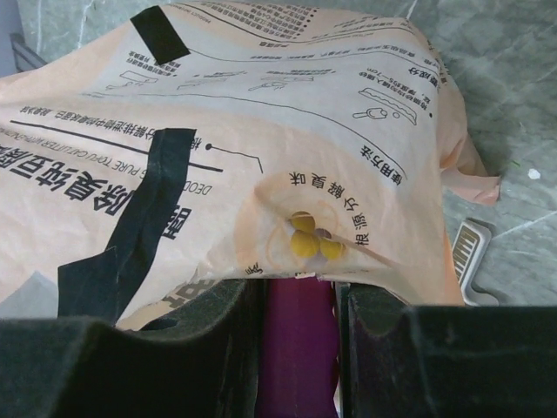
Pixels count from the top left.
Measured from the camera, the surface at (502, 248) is 0.25 metres away.
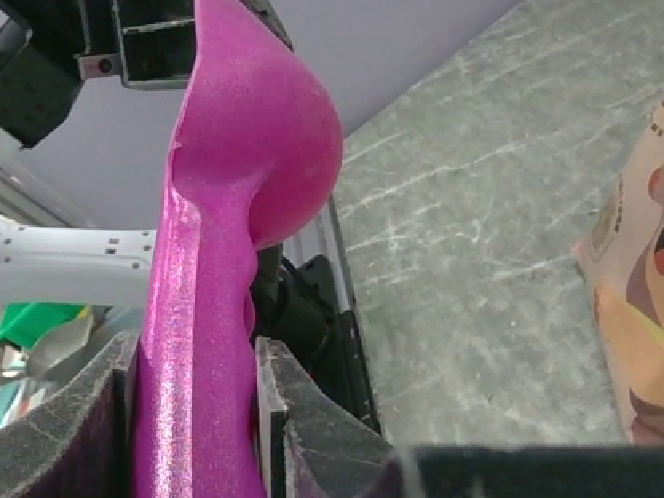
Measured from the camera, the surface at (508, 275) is 0.54 metres away.
